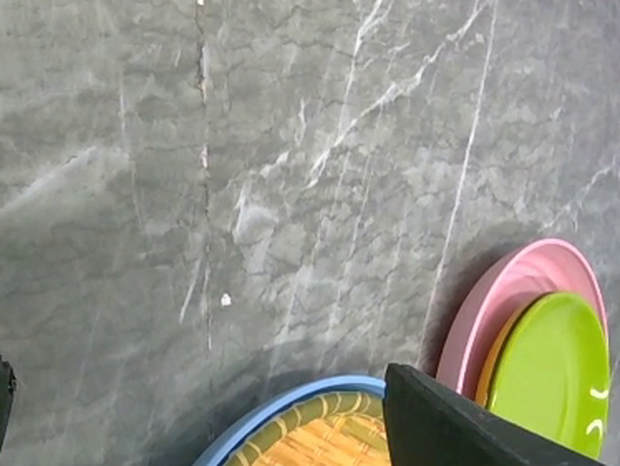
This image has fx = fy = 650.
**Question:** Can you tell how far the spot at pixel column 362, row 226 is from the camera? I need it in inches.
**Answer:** The camera is 12.5 in from the spot at pixel column 362, row 226.

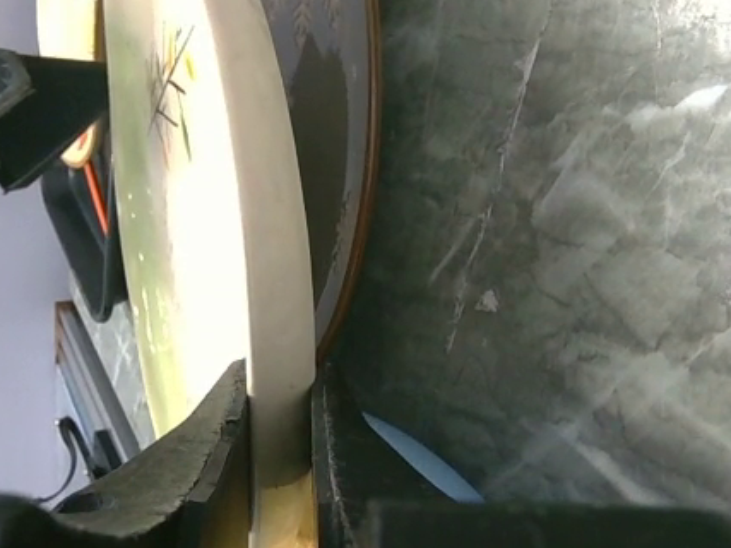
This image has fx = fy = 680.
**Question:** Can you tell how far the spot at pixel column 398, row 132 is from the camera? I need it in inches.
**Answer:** The camera is 7.8 in from the spot at pixel column 398, row 132.

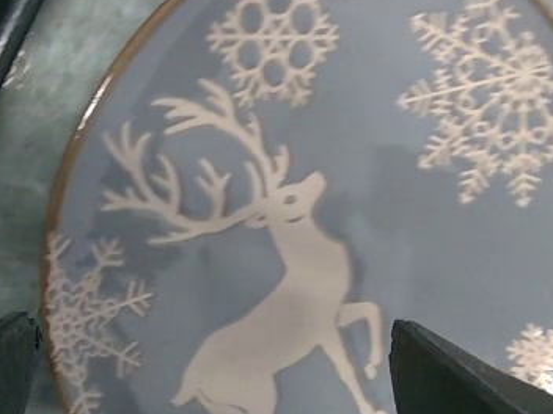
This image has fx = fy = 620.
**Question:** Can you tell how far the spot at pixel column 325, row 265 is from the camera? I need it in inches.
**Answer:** The camera is 8.3 in from the spot at pixel column 325, row 265.

